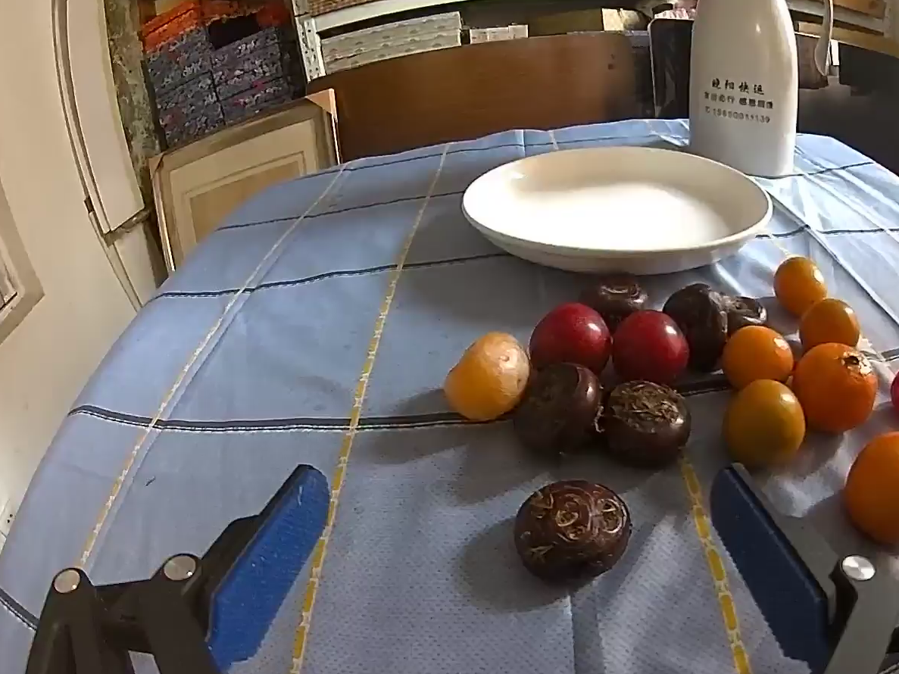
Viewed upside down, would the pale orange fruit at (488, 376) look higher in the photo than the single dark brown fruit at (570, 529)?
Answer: no
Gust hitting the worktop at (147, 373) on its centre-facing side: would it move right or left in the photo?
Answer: left
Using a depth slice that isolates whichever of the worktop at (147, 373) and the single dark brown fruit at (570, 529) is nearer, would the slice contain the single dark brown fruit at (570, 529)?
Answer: yes
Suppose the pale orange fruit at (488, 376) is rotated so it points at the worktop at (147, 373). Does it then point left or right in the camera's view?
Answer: left
